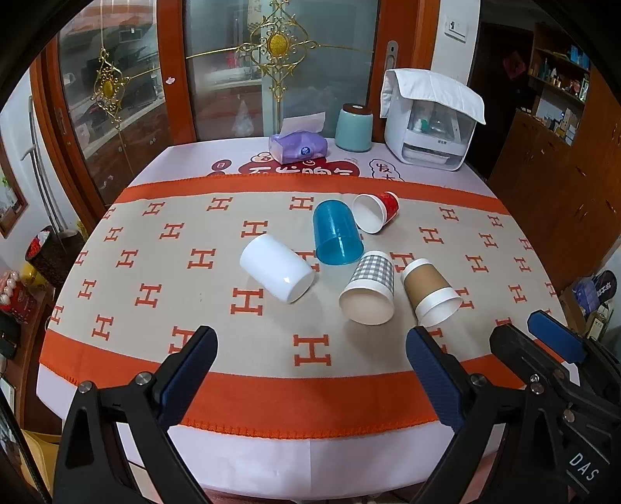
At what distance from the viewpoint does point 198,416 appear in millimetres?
223

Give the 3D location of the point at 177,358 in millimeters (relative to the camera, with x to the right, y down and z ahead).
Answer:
(-54, 39, 81)

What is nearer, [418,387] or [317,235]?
[418,387]

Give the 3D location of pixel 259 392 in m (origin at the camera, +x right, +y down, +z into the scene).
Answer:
(-0.060, 0.156, 0.252)

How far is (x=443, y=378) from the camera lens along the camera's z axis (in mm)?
72

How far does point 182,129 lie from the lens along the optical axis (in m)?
0.664

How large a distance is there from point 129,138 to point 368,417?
178.8 cm

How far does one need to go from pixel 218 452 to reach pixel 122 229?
1.592 ft

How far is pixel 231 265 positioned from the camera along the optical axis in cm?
37.0

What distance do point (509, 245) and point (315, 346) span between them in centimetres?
53.5

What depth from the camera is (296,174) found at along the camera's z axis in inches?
21.70

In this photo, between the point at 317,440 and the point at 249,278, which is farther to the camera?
the point at 249,278

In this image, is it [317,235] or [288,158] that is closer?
[317,235]

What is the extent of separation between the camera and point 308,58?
0.538 meters

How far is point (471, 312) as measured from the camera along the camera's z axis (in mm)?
329

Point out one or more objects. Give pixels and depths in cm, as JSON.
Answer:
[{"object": "grey checked paper cup", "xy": [370, 288], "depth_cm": 27.2}, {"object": "teal canister", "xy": [353, 128], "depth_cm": 59.7}, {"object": "red paper cup", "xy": [375, 211], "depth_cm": 40.4}, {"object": "white cup", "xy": [276, 268], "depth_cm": 30.7}, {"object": "purple tissue pack", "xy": [298, 146], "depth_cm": 56.3}, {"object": "blue plastic cup", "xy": [336, 237], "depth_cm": 34.2}]

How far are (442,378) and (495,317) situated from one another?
37.8 centimetres

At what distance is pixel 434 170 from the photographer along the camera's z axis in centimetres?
63.4
